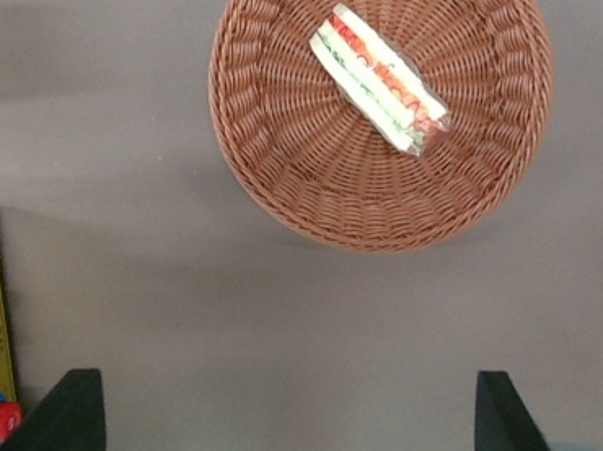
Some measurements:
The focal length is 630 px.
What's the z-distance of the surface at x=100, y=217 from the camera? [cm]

64.6 cm

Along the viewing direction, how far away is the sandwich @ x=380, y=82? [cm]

48.5 cm

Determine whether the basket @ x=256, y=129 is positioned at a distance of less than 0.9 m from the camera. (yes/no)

Yes

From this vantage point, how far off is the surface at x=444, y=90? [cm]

56.0 cm

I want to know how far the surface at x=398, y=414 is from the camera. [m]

0.691 m

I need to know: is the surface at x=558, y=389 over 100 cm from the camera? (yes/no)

No

